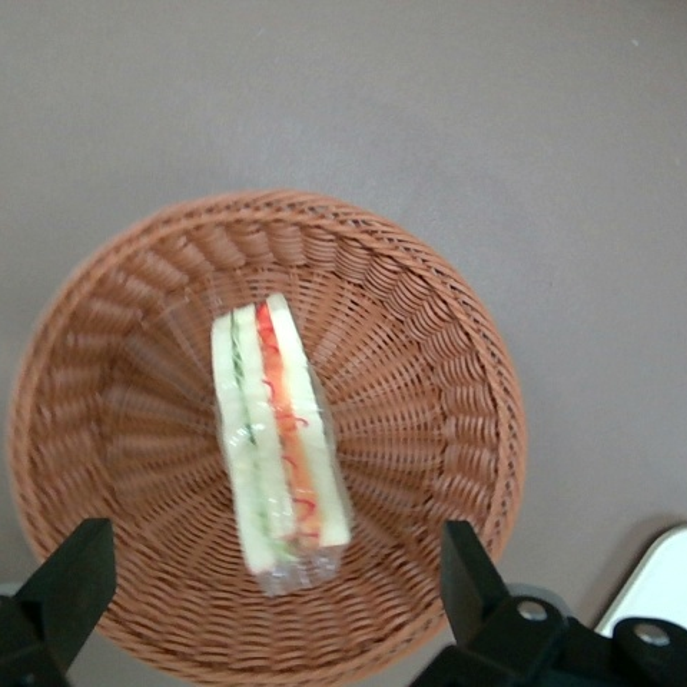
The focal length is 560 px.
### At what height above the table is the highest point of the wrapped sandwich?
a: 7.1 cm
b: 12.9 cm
b

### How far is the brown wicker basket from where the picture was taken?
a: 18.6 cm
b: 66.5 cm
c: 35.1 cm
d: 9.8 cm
c

